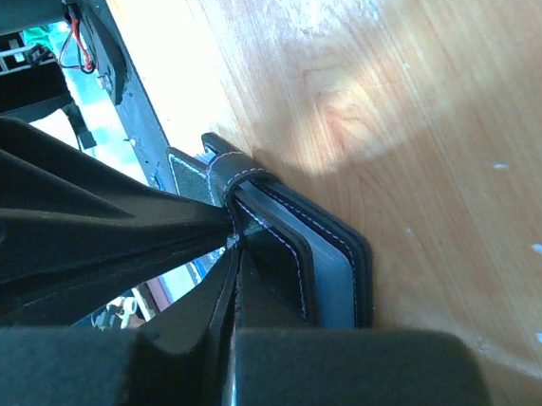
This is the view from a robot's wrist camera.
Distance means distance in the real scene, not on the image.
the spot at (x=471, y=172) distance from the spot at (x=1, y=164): 0.113 m
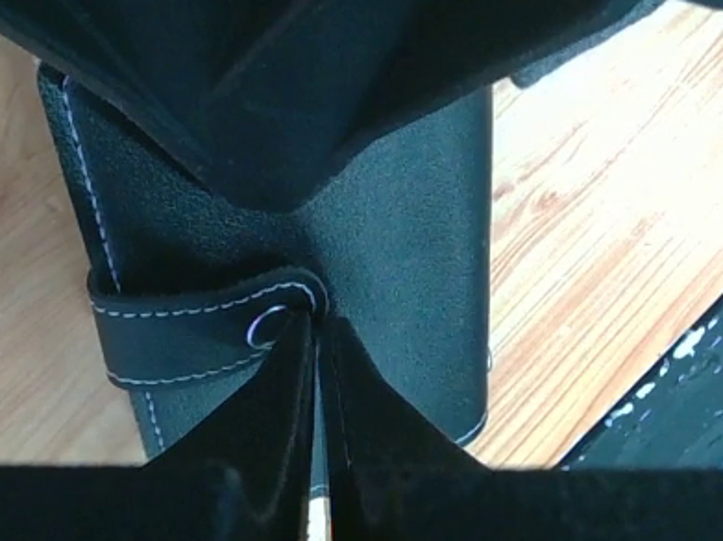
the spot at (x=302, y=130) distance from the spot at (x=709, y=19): 0.117 m
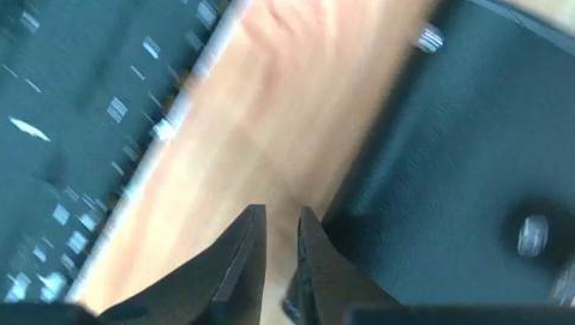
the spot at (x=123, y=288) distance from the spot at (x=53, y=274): 0.021 m
